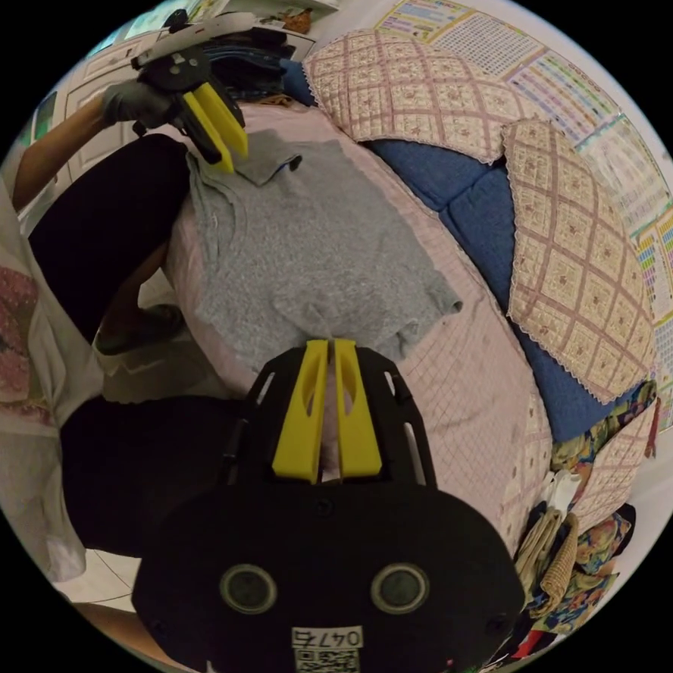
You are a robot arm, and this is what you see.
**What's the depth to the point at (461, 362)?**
0.454 meters

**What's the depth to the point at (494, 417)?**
0.457 meters

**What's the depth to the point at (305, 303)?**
0.322 meters

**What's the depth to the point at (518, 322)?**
0.666 meters

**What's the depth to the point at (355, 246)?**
0.408 meters

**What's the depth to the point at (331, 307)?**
0.336 meters

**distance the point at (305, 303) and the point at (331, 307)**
0.042 meters

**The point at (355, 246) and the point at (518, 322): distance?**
0.748 meters

